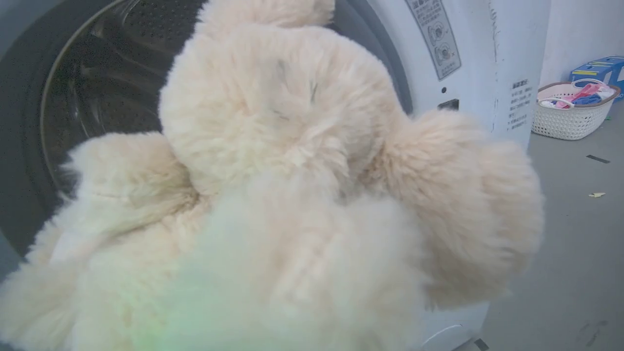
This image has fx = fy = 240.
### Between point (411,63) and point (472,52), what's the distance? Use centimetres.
5.7 centimetres.

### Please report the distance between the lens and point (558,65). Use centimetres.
98.4 centimetres.

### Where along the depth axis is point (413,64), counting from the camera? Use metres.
0.189 metres.

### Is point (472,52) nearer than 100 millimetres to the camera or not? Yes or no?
No.

